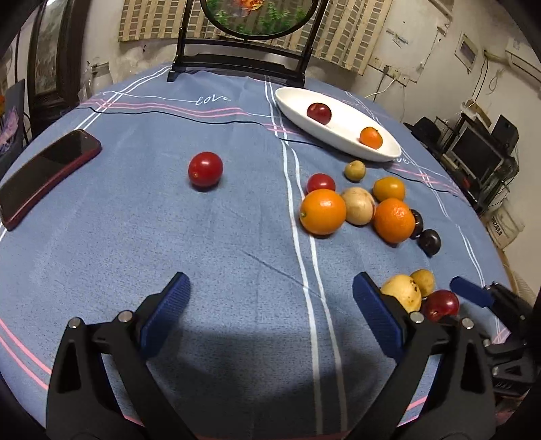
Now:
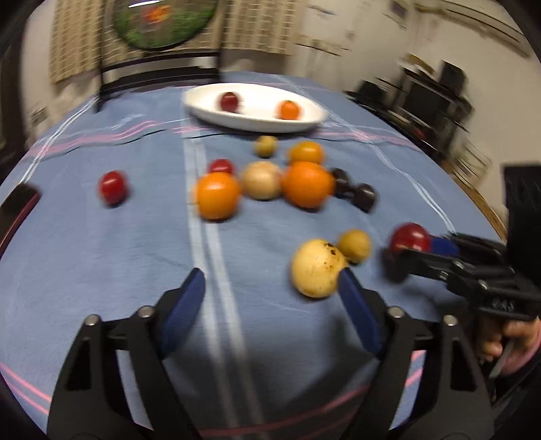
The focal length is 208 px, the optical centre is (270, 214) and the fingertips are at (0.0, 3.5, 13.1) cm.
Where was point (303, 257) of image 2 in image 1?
[391, 289]
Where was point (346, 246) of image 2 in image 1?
[420, 284]
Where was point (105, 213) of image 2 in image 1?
[189, 195]
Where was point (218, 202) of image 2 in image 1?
[329, 220]
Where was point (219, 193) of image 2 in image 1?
[331, 211]
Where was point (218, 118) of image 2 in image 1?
[311, 128]
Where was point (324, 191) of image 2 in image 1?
[409, 231]
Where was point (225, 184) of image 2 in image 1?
[336, 203]
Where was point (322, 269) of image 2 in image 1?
[405, 302]
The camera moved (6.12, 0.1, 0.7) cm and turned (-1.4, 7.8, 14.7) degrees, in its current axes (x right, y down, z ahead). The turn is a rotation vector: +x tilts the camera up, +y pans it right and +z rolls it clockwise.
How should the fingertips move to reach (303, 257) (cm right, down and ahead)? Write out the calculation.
Same point in image 1: (391, 289)
Lens distortion: too large to triangulate
Depth by eye ~ 12.2 cm
Right of the camera = (x - centre x) * depth / focal length = (303 - 270) * 12.2 / 208 = 1.9 cm
Down from the camera = (y - centre y) * depth / focal length = (257 - 214) * 12.2 / 208 = 2.5 cm
Offset = (right, down, depth) - fingertips = (1.9, 2.5, 12.2) - (0.0, 3.5, 13.1) = (1.9, -1.0, -0.9) cm
Between the fingers? maybe
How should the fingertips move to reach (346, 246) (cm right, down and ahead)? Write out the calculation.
Same point in image 1: (420, 284)
Lens distortion: too large to triangulate
Depth by eye ~ 15.2 cm
Right of the camera ~ 5.9 cm
Down from the camera ~ 2.5 cm
Offset = (right, down, depth) - fingertips = (5.9, 2.5, 15.2) - (0.0, 3.5, 13.1) = (5.9, -1.0, 2.1) cm
Between the fingers? no
